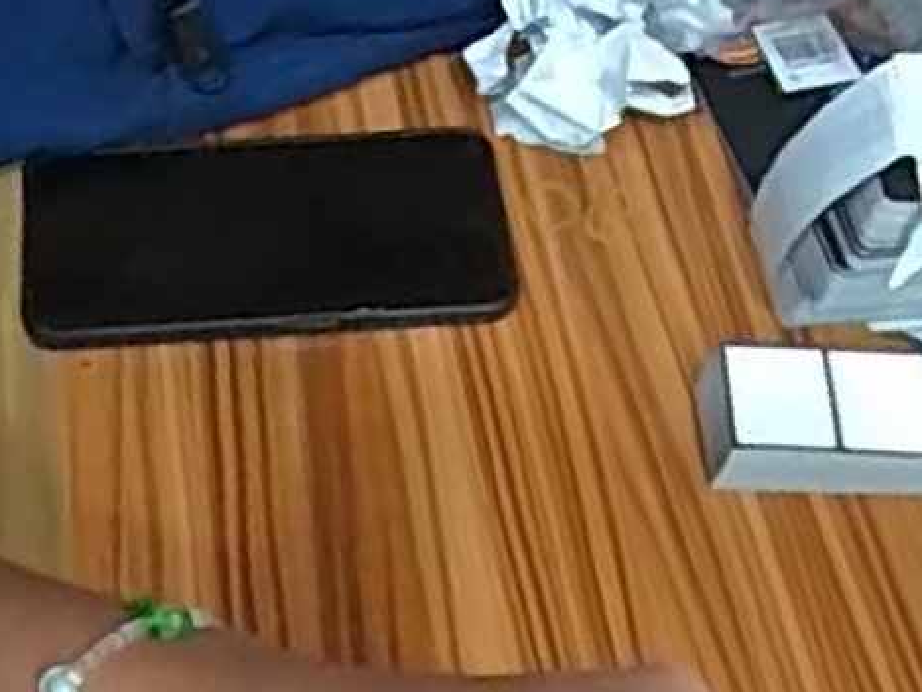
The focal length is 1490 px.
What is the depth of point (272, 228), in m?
0.524
